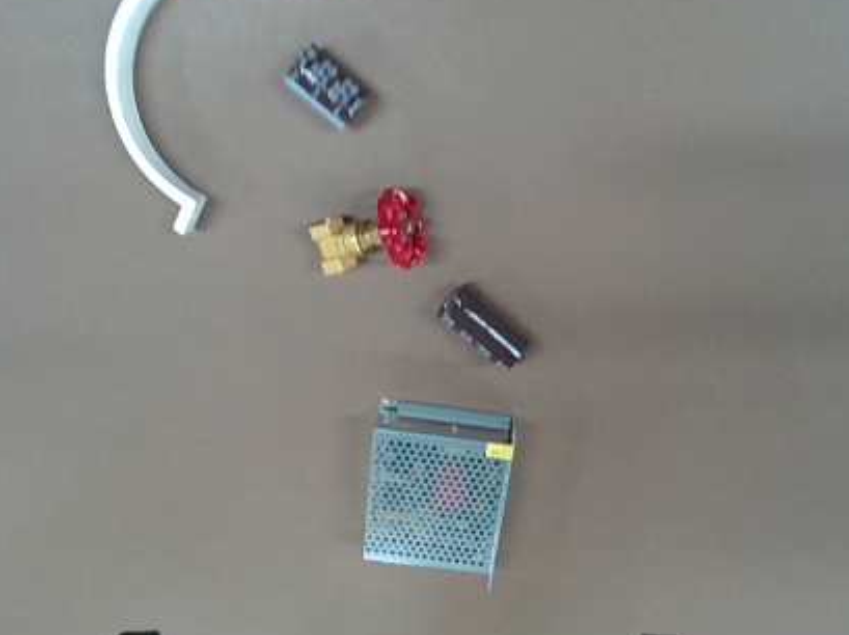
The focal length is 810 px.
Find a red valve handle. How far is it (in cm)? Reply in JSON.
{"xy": [399, 210], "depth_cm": 50.8}
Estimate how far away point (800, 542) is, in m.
0.621
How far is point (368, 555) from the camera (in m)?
0.605
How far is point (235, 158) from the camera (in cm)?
53.4
